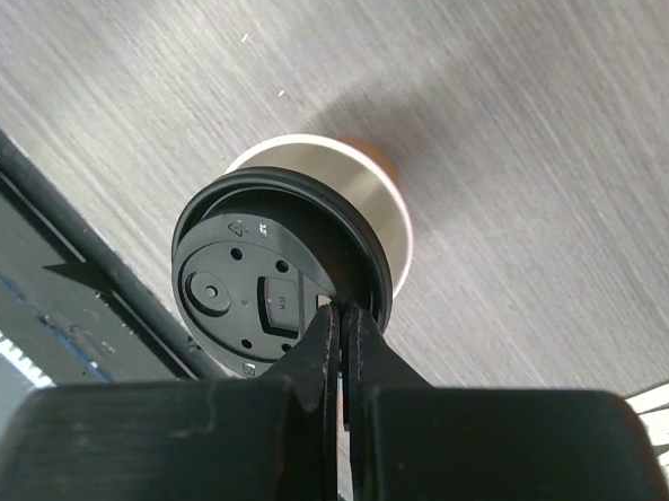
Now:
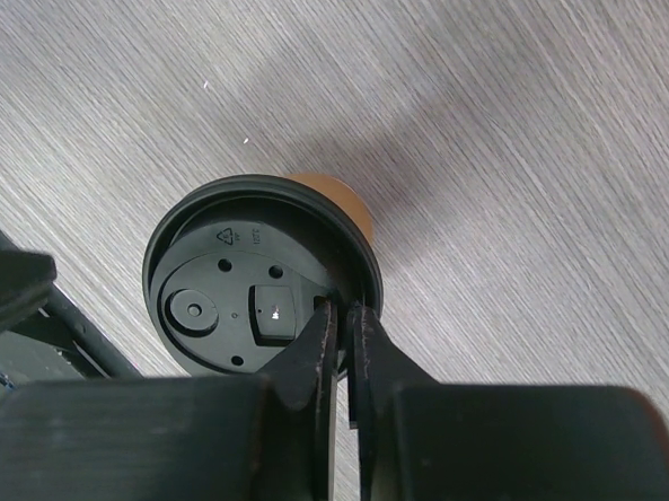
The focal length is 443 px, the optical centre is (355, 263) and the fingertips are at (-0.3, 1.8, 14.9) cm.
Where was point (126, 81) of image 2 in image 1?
[169, 33]
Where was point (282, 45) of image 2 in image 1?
[319, 0]
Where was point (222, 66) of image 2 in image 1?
[261, 19]
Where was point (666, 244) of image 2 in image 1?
out of view
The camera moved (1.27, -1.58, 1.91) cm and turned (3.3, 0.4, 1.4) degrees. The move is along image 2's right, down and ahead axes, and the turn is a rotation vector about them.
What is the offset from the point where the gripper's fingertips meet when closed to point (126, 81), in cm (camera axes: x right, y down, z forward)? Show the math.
In image 1: (169, 33)
Lens distortion: small
With the camera's turn undone = (169, 33) rotated by (-3.3, -0.4, -1.4) degrees = (165, 68)
Shift in x = 165 − 126 = 39 px
Pixels from centre = 165 − 355 = -190 px
Depth = (focal length × move right − pixels from centre × move ahead) ÷ shift = (443 × 1.27 − (-190) × 1.91) ÷ 39 = (562.61 − (-362.9)) ÷ 39 = 925.51 ÷ 39 = 23.7 cm
Right of the camera ≈ -12.4 cm
Down from the camera ≈ -9.8 cm
From the fingertips = (right, down, depth) − fingertips = (-12.4, -9.8, 23.7) − (-0.3, 1.8, 14.9) = (-12.1, -11.6, 8.8) cm
Would closing now pinch that exact spot? no
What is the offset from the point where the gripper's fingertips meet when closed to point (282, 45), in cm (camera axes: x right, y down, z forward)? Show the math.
In image 1: (319, 0)
Lens distortion: small
With the camera's turn undone = (319, 0) rotated by (-3.3, -0.4, -1.4) degrees = (311, 34)
Shift in x = 311 − 282 = 29 px
Pixels from centre = 311 − 355 = -44 px
Depth = (focal length × move right − pixels from centre × move ahead) ÷ shift = (443 × 1.27 − (-44) × 1.91) ÷ 29 = (562.61 − (-84.04)) ÷ 29 = 646.65 ÷ 29 = 22.3 cm
Right of the camera = (x − centre x) × depth ÷ focal length = (282 − 355) × 22.3 ÷ 443 = -3.7 cm
Down from the camera = (y − centre y) × depth ÷ focal length = (45 − 263) × 22.3 ÷ 443 = -11.0 cm
From the fingertips = (right, down, depth) − fingertips = (-3.7, -11.0, 22.3) − (-0.3, 1.8, 14.9) = (-3.4, -12.8, 7.4) cm
Would closing now pinch that exact spot? no
